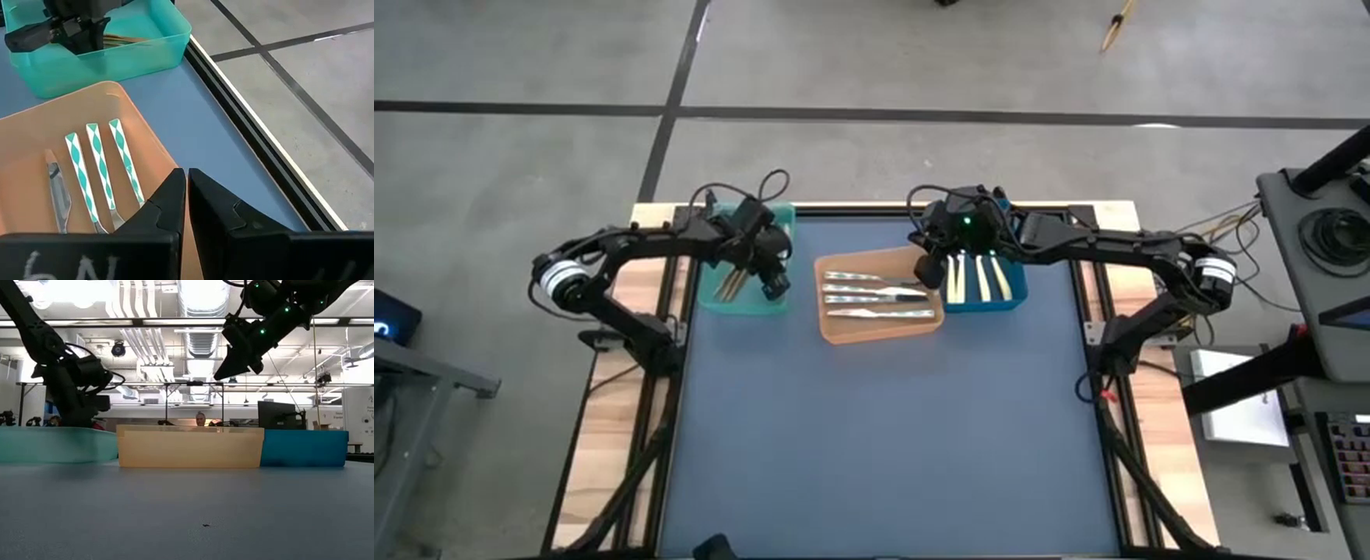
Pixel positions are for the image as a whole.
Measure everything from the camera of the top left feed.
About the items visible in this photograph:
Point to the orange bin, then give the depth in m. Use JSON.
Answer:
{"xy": [13, 156], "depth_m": 0.290}

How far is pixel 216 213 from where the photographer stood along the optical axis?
6.9 centimetres

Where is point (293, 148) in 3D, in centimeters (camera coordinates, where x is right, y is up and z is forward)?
(55.7, -4.7, 138.2)

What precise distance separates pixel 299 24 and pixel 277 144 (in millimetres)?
2128

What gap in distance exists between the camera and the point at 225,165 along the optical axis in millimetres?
332

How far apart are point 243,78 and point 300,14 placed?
1032 mm

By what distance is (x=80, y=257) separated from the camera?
0.033 metres

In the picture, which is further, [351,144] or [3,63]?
[351,144]

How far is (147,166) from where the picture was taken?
0.311m

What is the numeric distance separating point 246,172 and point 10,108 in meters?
0.340

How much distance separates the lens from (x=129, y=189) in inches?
11.62

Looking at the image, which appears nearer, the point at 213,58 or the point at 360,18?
the point at 213,58

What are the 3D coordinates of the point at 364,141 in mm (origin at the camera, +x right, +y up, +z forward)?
(982, -11, 1474)

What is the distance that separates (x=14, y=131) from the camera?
271mm

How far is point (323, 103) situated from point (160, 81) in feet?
4.878

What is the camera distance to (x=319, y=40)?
1.982 m

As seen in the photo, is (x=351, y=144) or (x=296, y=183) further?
(x=351, y=144)

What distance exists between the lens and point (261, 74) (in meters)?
1.689
